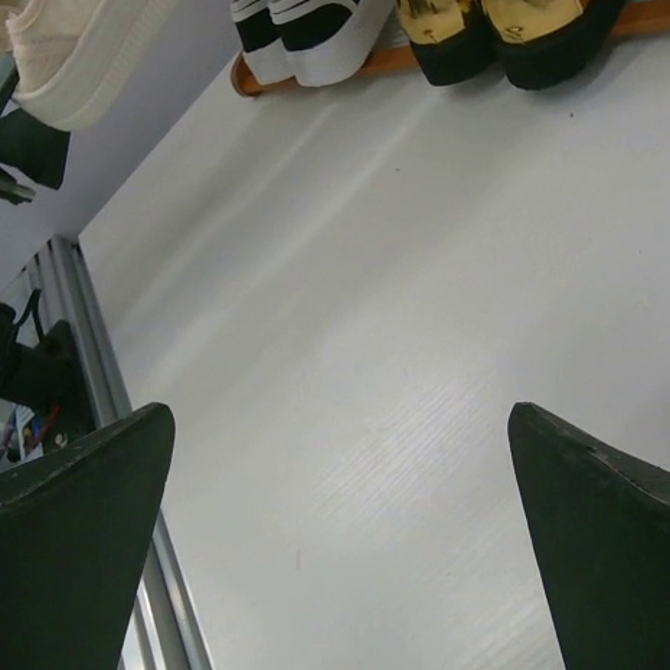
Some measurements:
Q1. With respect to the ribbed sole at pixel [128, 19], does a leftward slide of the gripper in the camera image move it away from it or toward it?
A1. Toward it.

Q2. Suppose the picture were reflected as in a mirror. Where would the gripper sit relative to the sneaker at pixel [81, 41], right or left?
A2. Left.

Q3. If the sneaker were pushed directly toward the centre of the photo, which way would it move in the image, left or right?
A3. Right.

